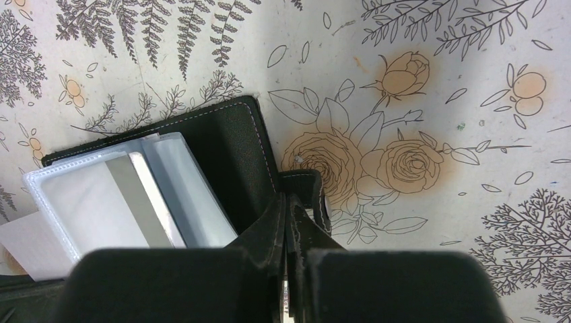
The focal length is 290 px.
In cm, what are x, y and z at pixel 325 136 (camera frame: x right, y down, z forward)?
(1.8, -1.3, 13.7)

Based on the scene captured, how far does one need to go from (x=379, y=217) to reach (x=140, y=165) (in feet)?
0.411

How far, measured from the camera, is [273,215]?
0.111m

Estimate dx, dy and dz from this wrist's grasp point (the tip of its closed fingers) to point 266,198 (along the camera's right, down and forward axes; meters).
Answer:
(-0.011, 0.000, 0.004)

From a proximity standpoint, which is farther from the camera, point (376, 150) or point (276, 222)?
point (376, 150)

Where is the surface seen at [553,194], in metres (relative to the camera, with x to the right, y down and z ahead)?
(0.109, 0.012, 0.118)

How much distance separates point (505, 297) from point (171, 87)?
0.196 meters

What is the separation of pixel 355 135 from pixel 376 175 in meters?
0.021

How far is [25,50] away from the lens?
0.561 feet

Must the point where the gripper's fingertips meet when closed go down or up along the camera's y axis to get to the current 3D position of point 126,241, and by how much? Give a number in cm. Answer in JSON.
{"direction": "down", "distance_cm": 2.4}

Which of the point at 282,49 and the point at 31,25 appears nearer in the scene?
the point at 282,49

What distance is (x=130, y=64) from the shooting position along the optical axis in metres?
0.154

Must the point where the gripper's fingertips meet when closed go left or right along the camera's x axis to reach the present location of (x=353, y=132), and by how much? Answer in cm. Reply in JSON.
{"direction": "right", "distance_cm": 3.0}

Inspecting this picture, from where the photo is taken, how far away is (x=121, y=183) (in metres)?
0.152

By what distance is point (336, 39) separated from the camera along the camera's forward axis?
122 millimetres

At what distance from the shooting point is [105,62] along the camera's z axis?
158mm

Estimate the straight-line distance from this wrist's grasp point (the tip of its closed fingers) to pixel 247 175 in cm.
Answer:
2.4

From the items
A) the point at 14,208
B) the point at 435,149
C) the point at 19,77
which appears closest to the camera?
the point at 435,149

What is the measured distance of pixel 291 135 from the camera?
142mm

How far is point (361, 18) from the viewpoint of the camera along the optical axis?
11.6cm

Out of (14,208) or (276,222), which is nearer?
(276,222)

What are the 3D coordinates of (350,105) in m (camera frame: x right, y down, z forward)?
(0.028, -0.026, 0.129)

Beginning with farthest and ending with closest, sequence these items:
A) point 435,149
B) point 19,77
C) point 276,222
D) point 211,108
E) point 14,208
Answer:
point 14,208 → point 19,77 → point 211,108 → point 435,149 → point 276,222

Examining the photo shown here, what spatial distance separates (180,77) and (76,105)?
0.079 m

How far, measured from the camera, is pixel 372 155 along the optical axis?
0.134 meters

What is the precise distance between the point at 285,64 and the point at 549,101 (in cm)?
10.4

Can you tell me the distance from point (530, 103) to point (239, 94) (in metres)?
0.121
